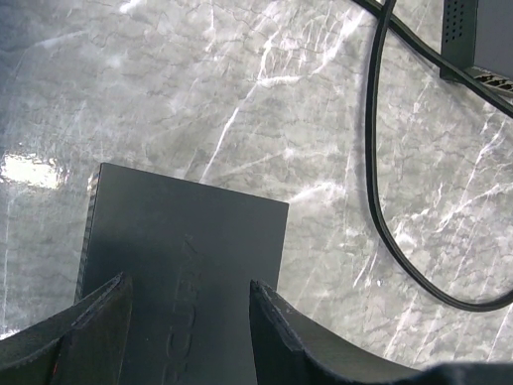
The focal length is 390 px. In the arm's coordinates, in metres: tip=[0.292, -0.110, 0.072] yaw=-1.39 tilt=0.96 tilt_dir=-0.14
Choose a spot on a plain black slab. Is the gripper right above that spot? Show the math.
Plain black slab: at (192, 242)
Spot straight below the gripper: (162, 279)
Gap right in the image ≈ 0.014 m
Gap up in the image ≈ 0.018 m
Image right, in the arm's axes = (cos(yaw), sin(yaw)) = (cos(-1.39), sin(-1.39)) = (0.180, -0.984)
Image up, in the arm's axes = (-sin(yaw), cos(yaw)) = (0.984, 0.180)
Move = gap right × image right + gap up × image up = 0.014 × (0.180, -0.984) + 0.018 × (0.984, 0.180) = (0.020, -0.011) m
Target = tip + move = (0.292, -0.110) + (0.020, -0.011) = (0.312, -0.121) m
Distance to move = √(0.020² + (-0.011)²) = 0.023 m
Lined up (within 0.02 m)? 0.023 ≥ 0.02, so no
